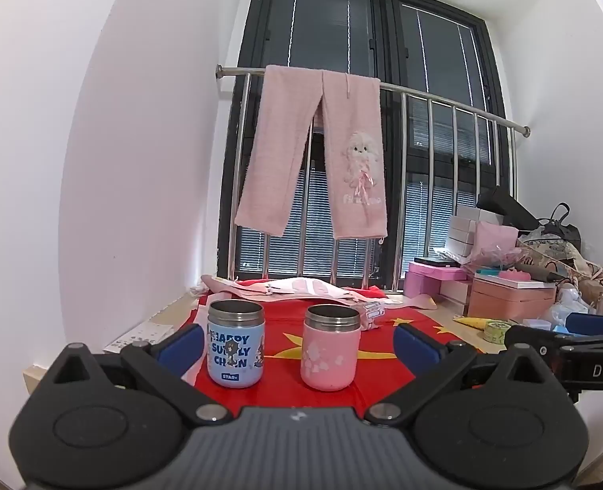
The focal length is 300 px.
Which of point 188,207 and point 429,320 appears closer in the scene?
point 429,320

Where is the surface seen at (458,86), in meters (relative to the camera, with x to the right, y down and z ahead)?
(0.855, -0.875, 1.297)

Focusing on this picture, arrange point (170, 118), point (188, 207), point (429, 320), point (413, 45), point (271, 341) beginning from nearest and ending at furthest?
point (271, 341), point (170, 118), point (429, 320), point (188, 207), point (413, 45)

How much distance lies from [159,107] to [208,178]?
0.577m

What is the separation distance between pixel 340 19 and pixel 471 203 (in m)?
1.159

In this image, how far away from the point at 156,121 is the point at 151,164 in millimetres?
102

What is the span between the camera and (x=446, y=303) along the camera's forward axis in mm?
965

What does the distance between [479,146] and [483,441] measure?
1.513 meters

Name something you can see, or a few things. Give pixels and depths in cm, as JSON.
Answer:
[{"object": "red cloth", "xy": [376, 369], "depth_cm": 46.7}, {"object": "blue cup", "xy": [236, 343], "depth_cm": 37.0}, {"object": "pink cup", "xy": [330, 347], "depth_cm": 38.0}]

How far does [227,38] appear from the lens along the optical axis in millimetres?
1107

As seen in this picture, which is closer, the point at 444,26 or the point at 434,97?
the point at 434,97

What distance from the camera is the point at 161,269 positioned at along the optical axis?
2.383 ft

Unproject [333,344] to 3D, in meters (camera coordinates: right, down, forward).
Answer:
(0.043, 0.132, 0.380)

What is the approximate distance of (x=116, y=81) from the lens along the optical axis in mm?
383

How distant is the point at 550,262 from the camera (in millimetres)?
748

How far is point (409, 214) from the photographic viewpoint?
1.256 m

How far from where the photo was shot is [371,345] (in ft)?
1.933

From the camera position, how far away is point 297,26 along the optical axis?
122.0cm
